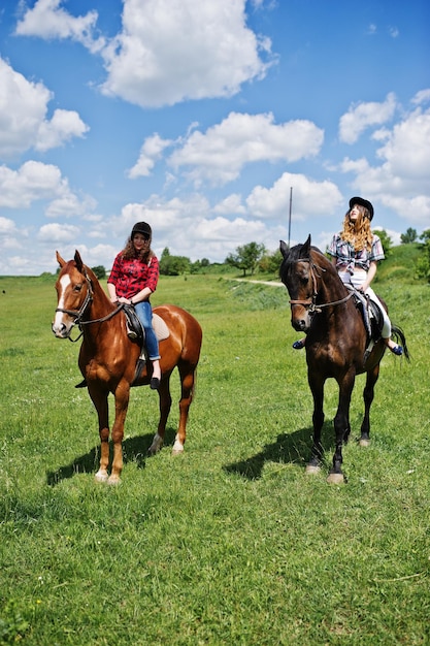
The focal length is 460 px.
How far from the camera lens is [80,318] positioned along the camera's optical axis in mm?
5965

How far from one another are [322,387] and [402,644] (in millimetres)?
3709

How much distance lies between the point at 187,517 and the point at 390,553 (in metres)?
2.10

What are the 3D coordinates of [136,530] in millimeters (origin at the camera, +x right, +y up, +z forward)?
(-836, -2216, 4887)

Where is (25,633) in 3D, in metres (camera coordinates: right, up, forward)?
(-1.46, -2.39, 3.53)

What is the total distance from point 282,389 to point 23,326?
995 inches

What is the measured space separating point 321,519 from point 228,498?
1102mm

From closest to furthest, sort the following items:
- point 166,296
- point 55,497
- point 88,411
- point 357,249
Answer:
point 55,497 < point 357,249 < point 88,411 < point 166,296

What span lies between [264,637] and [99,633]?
1.27 meters

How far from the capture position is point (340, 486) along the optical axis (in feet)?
19.1

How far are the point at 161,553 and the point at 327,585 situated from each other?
5.18 feet

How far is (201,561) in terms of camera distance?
4359 millimetres

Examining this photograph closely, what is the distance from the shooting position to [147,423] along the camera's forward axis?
913 centimetres

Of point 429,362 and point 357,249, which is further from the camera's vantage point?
point 429,362

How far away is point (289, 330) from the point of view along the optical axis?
2002cm

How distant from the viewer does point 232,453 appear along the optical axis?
23.6 ft

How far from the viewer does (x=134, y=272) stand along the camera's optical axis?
6.88m

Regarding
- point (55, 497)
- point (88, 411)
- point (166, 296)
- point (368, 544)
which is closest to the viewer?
point (368, 544)

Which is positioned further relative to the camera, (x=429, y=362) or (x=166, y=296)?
(x=166, y=296)

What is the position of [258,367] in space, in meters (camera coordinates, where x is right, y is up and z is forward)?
(1.29, -1.34, 13.65)

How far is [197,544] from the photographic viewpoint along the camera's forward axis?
4.61 m

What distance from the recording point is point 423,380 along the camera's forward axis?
10.0m

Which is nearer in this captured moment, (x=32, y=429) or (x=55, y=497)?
(x=55, y=497)
